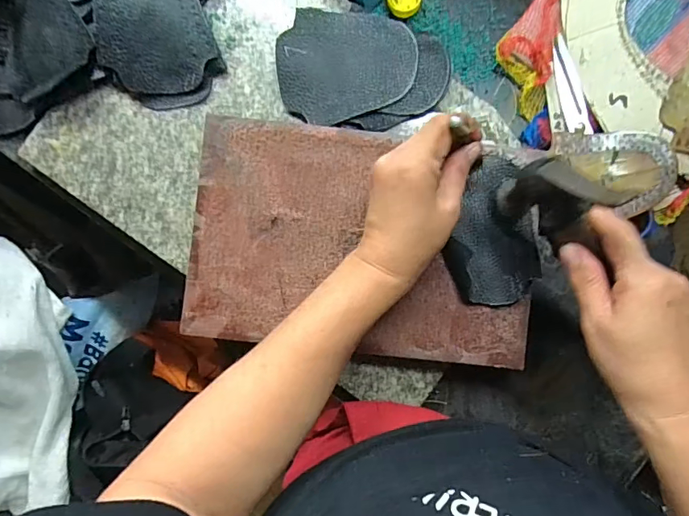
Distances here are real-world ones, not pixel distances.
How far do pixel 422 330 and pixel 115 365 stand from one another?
0.402 meters

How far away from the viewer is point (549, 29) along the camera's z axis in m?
0.425

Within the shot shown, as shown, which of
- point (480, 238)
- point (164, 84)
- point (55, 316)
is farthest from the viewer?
point (55, 316)

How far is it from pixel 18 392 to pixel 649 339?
671 mm

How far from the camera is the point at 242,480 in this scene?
27.8 centimetres

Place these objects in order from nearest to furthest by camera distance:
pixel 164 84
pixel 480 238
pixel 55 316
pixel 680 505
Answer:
pixel 680 505 → pixel 480 238 → pixel 164 84 → pixel 55 316

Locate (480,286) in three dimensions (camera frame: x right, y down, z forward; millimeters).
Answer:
(110, 24, 369)

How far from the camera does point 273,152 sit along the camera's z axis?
15.66 inches

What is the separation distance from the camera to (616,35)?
0.401 meters

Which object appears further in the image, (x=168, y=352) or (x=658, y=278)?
(x=168, y=352)

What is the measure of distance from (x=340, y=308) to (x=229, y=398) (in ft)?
0.295

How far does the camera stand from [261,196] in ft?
1.295

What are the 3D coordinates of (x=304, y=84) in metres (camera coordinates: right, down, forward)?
(-0.031, -0.142, 0.413)

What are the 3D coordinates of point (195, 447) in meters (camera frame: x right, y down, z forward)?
(-0.086, 0.112, 0.270)

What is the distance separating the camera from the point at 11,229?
2.397 ft

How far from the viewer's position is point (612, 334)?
0.883 feet

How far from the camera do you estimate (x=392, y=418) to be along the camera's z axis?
36.9cm

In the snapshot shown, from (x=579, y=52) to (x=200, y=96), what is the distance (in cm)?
33.2

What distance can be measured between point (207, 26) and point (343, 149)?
153mm

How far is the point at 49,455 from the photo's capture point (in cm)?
61.3

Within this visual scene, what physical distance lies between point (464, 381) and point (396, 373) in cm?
6.6

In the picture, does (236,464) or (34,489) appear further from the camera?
(34,489)

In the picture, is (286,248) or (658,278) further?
(286,248)
